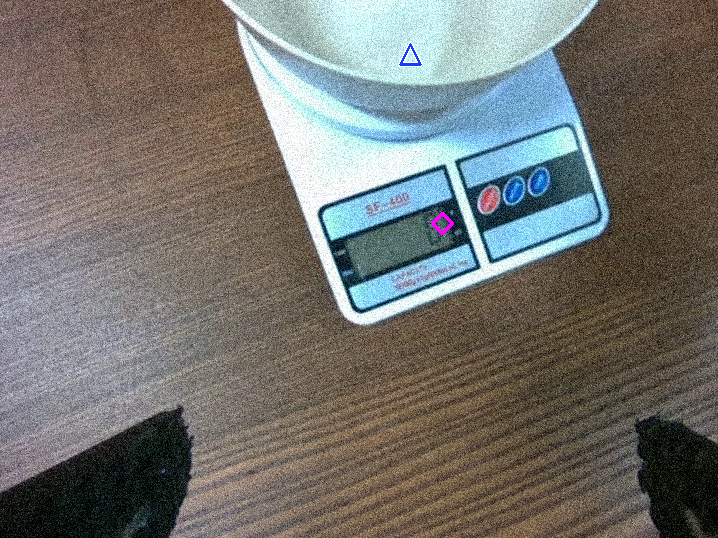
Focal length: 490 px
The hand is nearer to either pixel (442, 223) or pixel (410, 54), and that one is pixel (442, 223).
